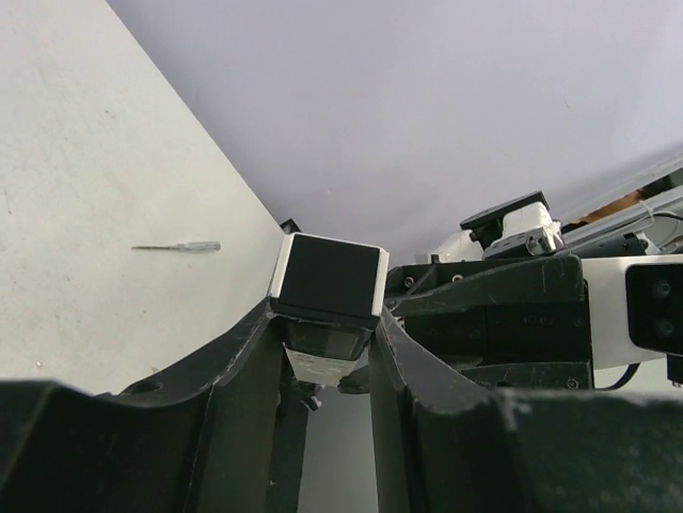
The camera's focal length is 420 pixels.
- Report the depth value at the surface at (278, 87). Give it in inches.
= 27
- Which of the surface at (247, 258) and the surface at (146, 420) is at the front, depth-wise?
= surface at (146, 420)
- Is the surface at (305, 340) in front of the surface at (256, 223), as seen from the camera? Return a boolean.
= true
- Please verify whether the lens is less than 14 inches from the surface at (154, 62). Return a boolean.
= false
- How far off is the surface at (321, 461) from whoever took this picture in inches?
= 23
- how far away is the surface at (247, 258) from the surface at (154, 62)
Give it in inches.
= 14
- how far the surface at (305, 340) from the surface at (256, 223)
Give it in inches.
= 24
